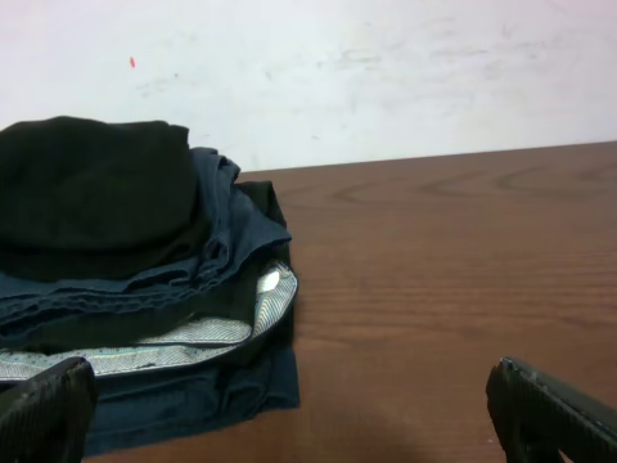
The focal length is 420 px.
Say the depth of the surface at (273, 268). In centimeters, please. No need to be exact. 31 cm
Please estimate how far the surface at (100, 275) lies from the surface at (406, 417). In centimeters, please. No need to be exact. 22 cm
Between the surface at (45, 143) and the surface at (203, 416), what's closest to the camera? the surface at (203, 416)
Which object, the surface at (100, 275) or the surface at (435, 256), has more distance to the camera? the surface at (435, 256)
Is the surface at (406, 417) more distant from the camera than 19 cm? yes
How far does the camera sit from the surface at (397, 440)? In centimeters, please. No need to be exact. 25 cm
